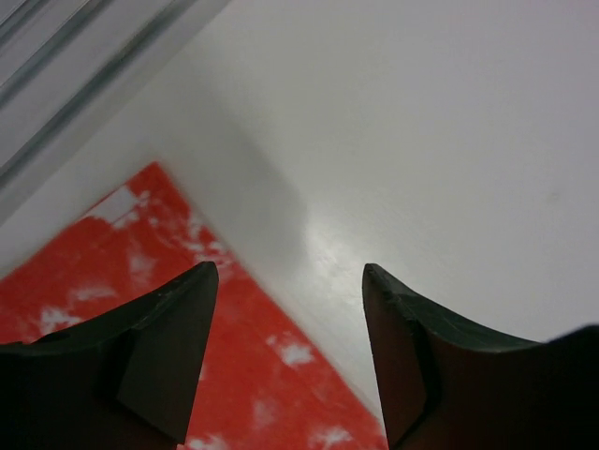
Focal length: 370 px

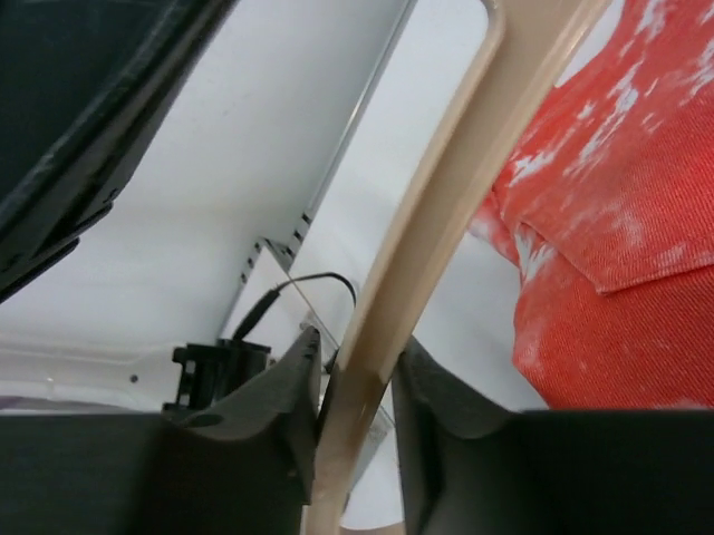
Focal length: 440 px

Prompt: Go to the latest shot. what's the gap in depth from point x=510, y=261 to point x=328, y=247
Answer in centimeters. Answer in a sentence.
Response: Along the viewing axis, point x=328, y=247 lies beyond point x=510, y=261 by 20.9 centimetres.

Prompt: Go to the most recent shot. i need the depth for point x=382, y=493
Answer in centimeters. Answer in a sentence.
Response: The camera sees point x=382, y=493 at a depth of 39.5 centimetres.

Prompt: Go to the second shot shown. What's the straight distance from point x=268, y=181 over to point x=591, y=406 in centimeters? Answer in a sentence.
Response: Taking depth into account, point x=268, y=181 and point x=591, y=406 are 55.5 centimetres apart.

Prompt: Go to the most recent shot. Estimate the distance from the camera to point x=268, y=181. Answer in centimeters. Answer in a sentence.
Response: The range from the camera to point x=268, y=181 is 67.2 centimetres.

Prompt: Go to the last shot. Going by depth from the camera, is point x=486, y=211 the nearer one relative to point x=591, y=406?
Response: No

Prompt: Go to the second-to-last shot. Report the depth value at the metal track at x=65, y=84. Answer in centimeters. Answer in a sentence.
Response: The estimated depth of the metal track at x=65, y=84 from the camera is 21.1 centimetres.

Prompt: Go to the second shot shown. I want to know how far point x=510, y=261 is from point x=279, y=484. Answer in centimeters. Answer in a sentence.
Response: The direct distance between point x=510, y=261 and point x=279, y=484 works out to 30.7 centimetres.

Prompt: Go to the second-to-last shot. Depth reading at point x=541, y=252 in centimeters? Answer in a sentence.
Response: In camera coordinates, point x=541, y=252 has a depth of 25.1 centimetres.

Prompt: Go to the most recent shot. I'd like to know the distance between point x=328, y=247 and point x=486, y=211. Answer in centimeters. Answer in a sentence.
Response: From point x=328, y=247 to point x=486, y=211 it is 24.6 centimetres.

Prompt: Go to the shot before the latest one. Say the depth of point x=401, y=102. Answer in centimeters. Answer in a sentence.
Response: The distance between the lens and point x=401, y=102 is 22.7 centimetres.

